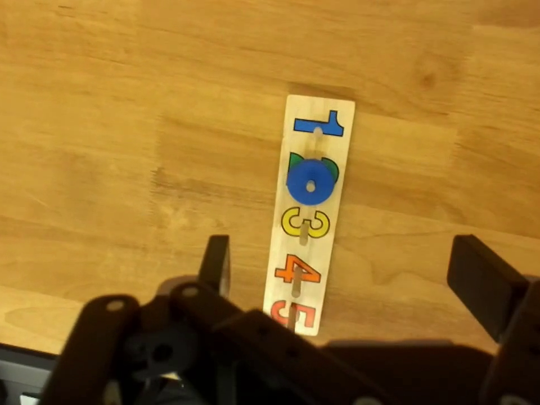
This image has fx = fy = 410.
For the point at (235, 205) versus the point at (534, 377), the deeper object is the point at (235, 205).
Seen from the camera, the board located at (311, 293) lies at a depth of 37.9 cm.
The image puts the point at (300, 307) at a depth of 38.4 cm.
